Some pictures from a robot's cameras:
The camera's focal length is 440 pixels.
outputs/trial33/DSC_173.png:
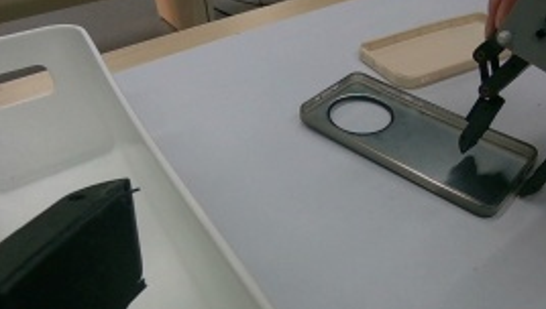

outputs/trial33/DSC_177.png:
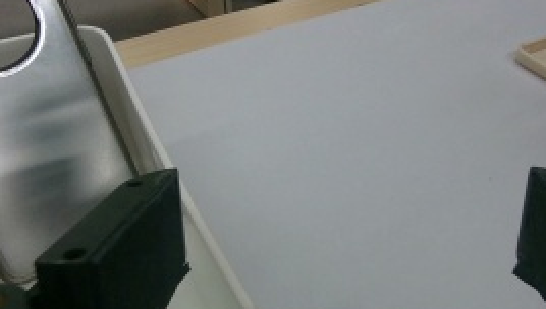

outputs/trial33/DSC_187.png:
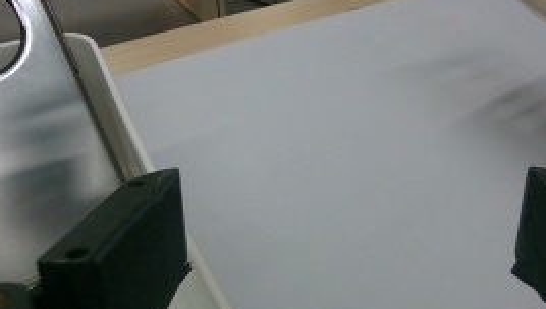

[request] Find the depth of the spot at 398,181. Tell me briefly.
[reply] I'd estimate 29.1 cm.
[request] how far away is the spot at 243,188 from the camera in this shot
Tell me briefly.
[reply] 29.2 cm or so.
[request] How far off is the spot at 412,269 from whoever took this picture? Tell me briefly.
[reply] 24.0 cm.
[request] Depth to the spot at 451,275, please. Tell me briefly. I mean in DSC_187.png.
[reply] Depth: 23.5 cm.
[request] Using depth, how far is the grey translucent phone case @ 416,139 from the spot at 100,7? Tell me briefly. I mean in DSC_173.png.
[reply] Close to 245.1 cm.
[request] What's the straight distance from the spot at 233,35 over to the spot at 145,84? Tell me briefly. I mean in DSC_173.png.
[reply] The distance is about 12.4 cm.
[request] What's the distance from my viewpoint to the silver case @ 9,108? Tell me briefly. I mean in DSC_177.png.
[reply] Maybe 23.5 cm.
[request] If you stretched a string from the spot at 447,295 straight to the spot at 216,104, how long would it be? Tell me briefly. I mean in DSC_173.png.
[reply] About 24.5 cm apart.
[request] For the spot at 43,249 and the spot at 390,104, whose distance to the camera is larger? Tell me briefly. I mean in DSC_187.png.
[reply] The farther one is the spot at 390,104.
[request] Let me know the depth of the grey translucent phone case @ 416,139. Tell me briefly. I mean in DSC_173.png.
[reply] Close to 33.0 cm.
